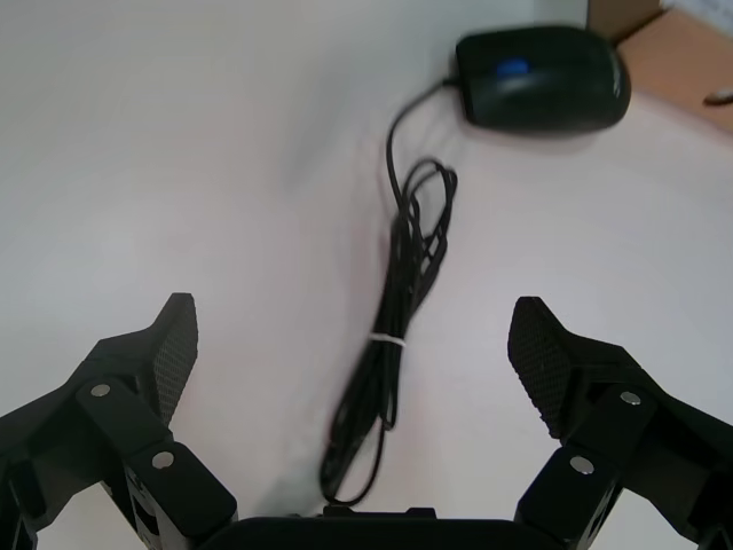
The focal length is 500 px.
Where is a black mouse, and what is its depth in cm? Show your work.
Position in the image: (542, 77)
Edges: (456, 79), (629, 79)
Apparent span = 629 - 456 = 173 px
True span ~ 10.3 cm
Distance = focal length * true span / apparent span = 500 * 10.3 / 173 = 29.8 cm
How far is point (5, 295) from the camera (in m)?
0.217
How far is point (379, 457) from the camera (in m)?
0.243
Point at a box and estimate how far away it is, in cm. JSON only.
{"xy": [719, 81], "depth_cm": 31.4}
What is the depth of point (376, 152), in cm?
27.5
